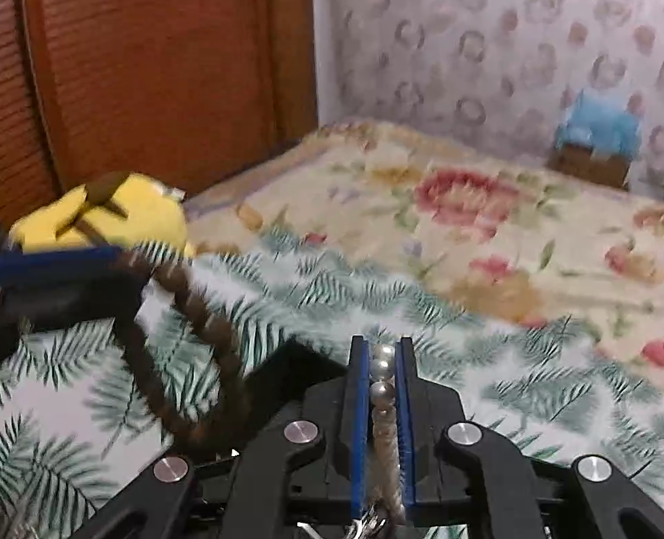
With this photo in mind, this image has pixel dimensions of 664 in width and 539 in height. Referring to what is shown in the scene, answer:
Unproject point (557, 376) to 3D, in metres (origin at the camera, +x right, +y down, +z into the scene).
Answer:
(0.317, 0.158, 0.521)

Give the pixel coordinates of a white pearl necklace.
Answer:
[383, 401]

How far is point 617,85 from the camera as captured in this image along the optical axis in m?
1.367

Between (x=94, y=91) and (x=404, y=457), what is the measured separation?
991 mm

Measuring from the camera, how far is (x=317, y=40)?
6.619 feet

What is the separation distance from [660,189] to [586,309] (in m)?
1.312

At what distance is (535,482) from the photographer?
66 mm

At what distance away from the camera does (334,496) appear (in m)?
0.070

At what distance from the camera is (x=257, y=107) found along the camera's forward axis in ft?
4.038

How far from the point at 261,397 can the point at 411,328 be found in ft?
1.505

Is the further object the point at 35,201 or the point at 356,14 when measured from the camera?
the point at 356,14

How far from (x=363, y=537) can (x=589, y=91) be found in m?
1.921

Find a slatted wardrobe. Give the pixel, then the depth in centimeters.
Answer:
(111,28), 74.0 centimeters

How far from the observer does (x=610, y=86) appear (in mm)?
1391

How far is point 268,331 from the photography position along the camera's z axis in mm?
337

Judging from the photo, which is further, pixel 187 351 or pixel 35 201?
pixel 35 201

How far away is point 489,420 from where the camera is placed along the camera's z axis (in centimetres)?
25.0

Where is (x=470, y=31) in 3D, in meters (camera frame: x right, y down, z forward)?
(0.610, -1.088, 1.610)

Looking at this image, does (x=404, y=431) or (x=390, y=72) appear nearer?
(x=404, y=431)
